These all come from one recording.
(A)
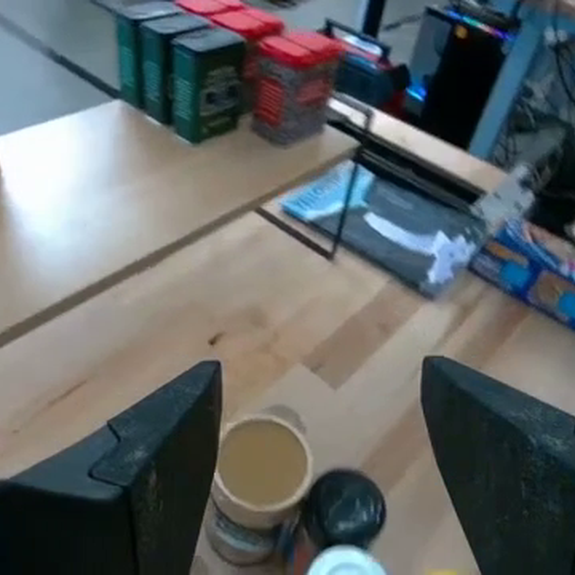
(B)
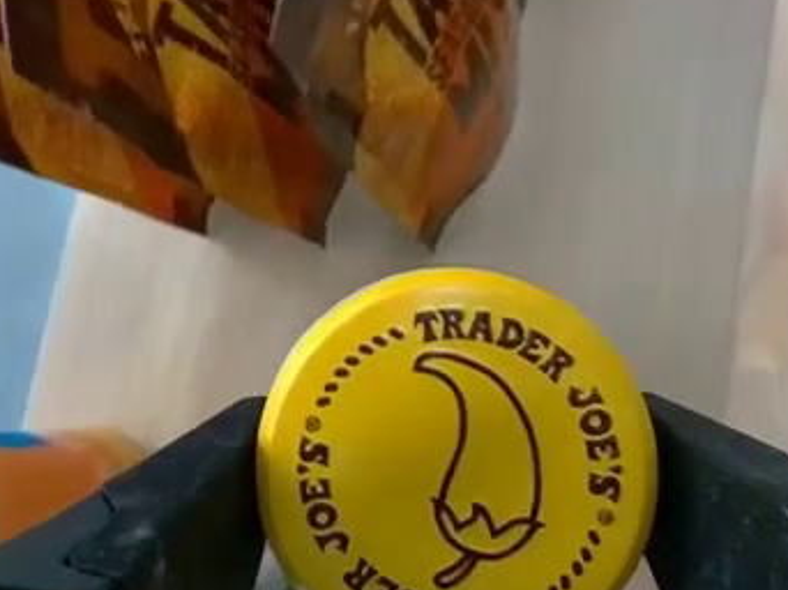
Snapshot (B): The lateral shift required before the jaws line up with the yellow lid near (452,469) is 0.1 inches left.
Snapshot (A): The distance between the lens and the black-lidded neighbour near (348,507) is 11.1 inches.
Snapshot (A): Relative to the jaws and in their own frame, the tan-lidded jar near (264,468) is 0.5 inches left, 5.4 inches down and 5.5 inches forward.
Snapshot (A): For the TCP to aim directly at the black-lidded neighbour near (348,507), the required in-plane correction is 1.3 inches right and 6.0 inches down.
